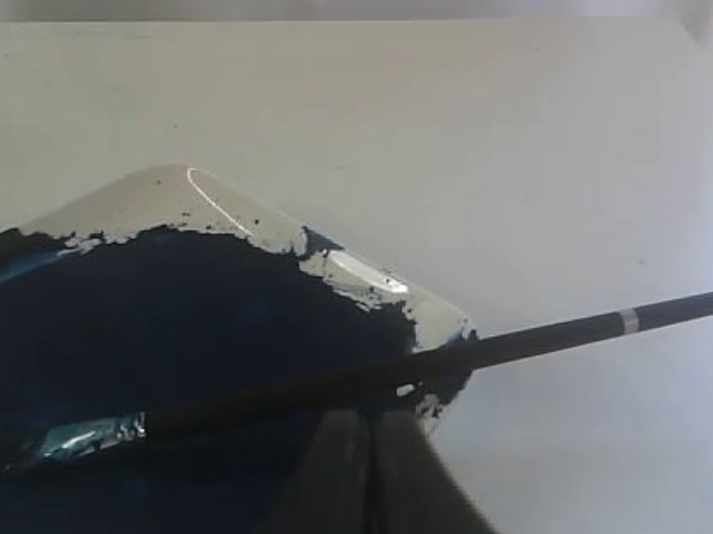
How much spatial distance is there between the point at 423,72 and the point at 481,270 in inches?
9.67

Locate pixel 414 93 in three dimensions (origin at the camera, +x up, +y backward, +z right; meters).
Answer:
(0.121, -0.588, 0.041)

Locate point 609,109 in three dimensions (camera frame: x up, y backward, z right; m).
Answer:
(0.106, -0.565, 0.168)

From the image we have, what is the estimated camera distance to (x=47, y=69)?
0.629 m

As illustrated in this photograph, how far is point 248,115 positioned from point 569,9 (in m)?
0.388

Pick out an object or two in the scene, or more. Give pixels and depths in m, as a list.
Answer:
- white tray (220, 193): 0.442 m
- brush (373, 378): 0.337 m

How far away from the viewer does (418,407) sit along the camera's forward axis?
323mm

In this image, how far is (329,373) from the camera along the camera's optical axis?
342 millimetres

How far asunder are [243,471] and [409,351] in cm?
8.5

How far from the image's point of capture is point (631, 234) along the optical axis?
1.459 feet

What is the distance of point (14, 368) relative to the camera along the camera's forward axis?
1.179 ft

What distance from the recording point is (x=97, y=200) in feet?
1.434

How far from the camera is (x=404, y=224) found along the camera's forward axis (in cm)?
45.4

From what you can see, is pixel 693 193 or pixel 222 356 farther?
pixel 693 193

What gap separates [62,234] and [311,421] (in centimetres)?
17.9

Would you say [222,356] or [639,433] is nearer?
[639,433]

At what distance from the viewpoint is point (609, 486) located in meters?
0.312

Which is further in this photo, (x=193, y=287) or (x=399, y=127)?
(x=399, y=127)
